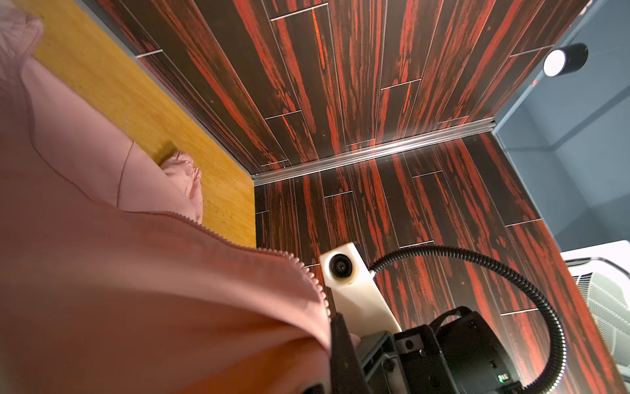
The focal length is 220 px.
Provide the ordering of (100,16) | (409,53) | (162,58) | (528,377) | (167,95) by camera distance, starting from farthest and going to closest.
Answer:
(528,377)
(409,53)
(167,95)
(162,58)
(100,16)

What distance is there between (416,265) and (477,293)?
0.181 metres

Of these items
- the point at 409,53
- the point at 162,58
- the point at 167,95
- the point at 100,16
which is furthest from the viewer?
the point at 409,53

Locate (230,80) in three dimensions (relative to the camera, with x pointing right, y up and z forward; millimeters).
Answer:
(-219, 260, 510)

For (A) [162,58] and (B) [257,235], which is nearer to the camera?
(A) [162,58]

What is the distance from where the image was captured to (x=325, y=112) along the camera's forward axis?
0.647 metres

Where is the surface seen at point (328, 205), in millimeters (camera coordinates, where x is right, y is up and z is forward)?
(13, -17, 834)

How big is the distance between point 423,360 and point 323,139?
2.235 ft

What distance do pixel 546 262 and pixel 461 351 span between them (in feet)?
2.317

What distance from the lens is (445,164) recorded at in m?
0.818

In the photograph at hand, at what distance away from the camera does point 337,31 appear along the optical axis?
0.450 m

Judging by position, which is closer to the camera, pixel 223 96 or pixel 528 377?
pixel 223 96

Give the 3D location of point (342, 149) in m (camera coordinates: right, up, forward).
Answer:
(0.067, 0.183, 0.845)

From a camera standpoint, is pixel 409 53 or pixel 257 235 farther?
pixel 257 235

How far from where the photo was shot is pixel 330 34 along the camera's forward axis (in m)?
0.453

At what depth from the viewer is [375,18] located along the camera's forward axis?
1.443ft

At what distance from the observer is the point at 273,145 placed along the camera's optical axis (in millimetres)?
748

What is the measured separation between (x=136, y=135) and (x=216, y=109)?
9.02 inches

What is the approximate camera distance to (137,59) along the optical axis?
44.0 centimetres

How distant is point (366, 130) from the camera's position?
2.500 ft

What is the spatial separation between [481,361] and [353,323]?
0.387 feet

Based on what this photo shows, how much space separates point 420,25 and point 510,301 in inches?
28.74

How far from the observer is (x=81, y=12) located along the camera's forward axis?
0.338 m
